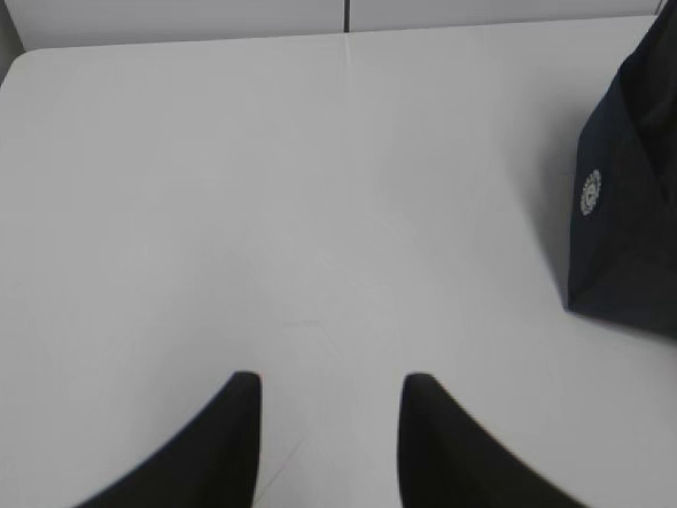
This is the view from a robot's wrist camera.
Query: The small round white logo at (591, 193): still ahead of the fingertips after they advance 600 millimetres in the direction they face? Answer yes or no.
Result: no
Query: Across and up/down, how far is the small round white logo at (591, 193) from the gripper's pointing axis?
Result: right by 19.6 centimetres, then down by 3.6 centimetres
